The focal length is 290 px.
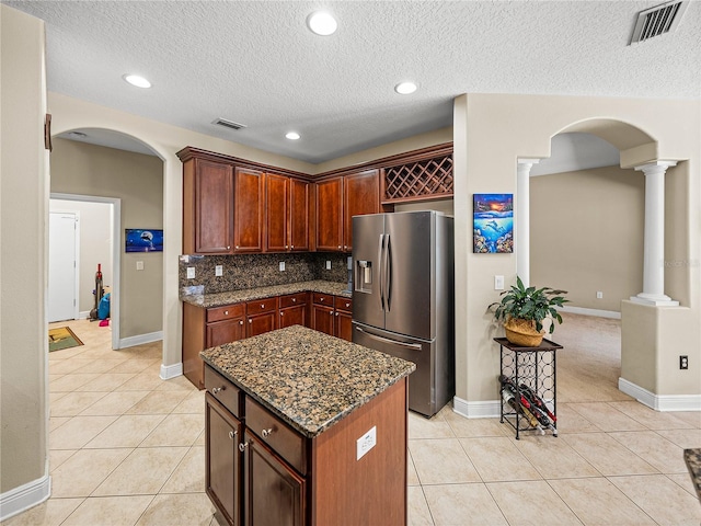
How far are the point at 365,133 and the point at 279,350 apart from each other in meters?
2.84

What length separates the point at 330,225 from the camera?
13.5 ft

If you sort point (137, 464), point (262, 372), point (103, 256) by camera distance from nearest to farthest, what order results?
point (262, 372), point (137, 464), point (103, 256)

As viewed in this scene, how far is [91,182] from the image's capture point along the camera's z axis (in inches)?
156

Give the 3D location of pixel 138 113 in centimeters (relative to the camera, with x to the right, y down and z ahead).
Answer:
(-218, -154, 298)

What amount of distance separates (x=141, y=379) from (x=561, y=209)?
8219 mm

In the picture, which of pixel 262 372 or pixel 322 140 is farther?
pixel 322 140

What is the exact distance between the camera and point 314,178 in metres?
4.27

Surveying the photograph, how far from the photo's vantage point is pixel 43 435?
5.68ft

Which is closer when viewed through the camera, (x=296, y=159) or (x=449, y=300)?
(x=449, y=300)

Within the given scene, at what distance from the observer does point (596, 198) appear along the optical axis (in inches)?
238

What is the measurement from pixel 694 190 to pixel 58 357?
7369mm

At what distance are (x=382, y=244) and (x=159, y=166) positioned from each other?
3.97m

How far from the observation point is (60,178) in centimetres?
373

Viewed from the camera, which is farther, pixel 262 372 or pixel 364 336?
pixel 364 336

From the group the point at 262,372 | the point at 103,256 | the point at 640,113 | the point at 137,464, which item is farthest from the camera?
the point at 103,256

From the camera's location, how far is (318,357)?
152cm

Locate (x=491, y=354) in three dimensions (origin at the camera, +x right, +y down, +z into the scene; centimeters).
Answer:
(125, 81, 257)

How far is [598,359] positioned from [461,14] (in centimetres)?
444

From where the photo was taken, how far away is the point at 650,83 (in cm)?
238

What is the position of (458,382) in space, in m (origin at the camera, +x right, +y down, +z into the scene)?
(0.99, 1.10, 2.65)

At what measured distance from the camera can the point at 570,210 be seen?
6.40m

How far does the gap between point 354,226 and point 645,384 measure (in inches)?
126
